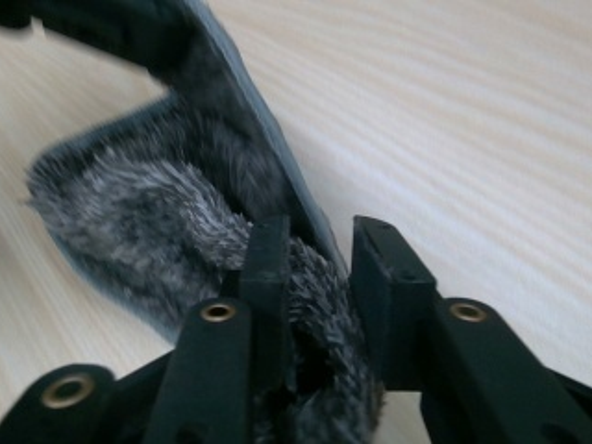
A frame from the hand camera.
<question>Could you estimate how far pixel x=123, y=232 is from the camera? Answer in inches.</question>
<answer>Somewhere near 6.6 in.</answer>
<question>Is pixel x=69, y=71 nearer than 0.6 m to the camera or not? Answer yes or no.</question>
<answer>Yes</answer>
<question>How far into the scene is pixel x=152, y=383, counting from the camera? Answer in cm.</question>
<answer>Looks like 6.4 cm.</answer>
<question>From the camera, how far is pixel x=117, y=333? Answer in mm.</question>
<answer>Close to 169 mm.</answer>
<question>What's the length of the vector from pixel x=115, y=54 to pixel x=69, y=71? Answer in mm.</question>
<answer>Around 165 mm, point to point.</answer>
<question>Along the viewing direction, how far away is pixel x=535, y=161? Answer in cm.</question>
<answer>I'd say 17.9 cm.</answer>
